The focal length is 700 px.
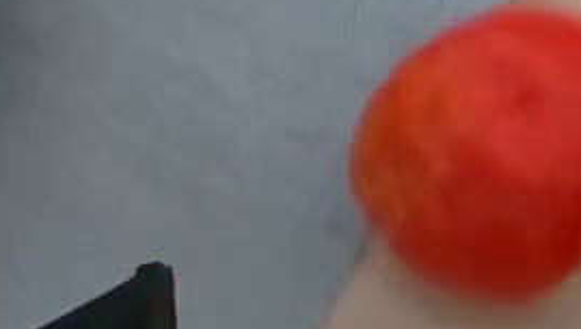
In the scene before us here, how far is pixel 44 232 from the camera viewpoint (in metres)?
0.232

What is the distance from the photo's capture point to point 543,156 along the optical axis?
0.141 m

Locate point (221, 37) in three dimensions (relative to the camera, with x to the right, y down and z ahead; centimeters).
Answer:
(-2.3, -4.3, 24.1)

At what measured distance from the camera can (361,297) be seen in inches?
8.04

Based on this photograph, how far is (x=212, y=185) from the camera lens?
0.225 m

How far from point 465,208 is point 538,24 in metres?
0.047

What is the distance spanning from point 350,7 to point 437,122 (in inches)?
3.93

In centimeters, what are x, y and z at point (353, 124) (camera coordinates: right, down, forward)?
(2.0, -1.3, 22.2)

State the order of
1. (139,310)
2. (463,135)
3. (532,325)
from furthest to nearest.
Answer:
(532,325), (463,135), (139,310)

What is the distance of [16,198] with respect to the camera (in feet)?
0.781

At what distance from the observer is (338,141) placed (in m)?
0.221

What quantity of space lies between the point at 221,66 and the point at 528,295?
0.127 meters

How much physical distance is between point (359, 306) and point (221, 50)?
97 mm

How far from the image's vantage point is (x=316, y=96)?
0.746 feet

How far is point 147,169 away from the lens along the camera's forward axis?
231mm

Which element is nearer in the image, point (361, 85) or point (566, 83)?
point (566, 83)

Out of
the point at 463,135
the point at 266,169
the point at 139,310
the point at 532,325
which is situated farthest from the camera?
the point at 266,169

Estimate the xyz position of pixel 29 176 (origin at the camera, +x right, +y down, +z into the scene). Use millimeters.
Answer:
(-86, 4, 240)

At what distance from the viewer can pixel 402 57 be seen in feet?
0.741

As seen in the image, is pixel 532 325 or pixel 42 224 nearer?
pixel 532 325

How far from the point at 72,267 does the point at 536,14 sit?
15.7 centimetres

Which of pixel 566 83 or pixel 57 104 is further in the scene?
pixel 57 104

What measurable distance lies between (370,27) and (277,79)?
35 millimetres
